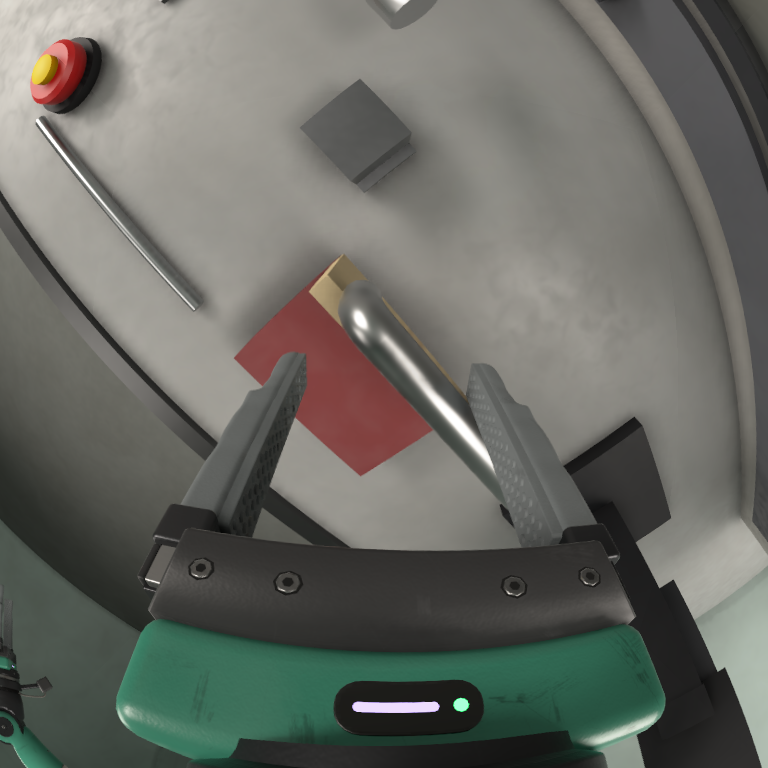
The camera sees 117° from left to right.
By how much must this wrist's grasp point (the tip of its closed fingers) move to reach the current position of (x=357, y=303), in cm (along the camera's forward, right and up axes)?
(-2.3, -1.2, 2.7)

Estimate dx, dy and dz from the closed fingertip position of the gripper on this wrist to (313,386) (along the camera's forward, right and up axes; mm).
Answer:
(175, -67, -7)

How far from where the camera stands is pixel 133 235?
1.011 feet

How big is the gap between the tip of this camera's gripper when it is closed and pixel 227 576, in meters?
0.12

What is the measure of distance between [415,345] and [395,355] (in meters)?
0.01

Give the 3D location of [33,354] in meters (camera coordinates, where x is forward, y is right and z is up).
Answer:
(1.222, -1.662, 0.140)

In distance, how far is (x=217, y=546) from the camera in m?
0.06

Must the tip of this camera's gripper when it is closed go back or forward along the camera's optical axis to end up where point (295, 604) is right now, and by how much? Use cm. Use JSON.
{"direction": "back", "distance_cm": 11.9}

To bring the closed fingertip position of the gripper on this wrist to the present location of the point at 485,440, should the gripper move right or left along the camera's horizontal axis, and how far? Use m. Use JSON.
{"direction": "right", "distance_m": 0.036}

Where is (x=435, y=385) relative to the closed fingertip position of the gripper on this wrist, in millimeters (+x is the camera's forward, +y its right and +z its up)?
(-15, 19, -5)

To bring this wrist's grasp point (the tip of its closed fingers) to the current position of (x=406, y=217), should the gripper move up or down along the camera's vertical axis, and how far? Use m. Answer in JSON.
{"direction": "up", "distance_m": 0.148}

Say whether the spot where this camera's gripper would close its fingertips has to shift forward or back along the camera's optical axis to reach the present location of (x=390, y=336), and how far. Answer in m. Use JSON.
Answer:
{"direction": "back", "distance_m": 0.025}

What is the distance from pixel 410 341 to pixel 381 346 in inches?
0.51

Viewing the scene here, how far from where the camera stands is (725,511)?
1.710ft

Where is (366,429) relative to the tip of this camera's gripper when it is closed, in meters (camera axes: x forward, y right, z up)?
(0.196, -0.019, -0.049)

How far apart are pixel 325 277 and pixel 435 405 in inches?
3.08

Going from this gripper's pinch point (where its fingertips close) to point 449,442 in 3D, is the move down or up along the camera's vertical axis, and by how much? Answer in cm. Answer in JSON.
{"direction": "down", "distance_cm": 3.1}

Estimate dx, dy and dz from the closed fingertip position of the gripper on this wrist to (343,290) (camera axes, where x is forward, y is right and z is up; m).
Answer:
(0.004, -0.021, 0.040)

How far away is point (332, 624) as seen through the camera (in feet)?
0.15

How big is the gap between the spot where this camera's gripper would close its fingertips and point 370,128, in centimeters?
19.7
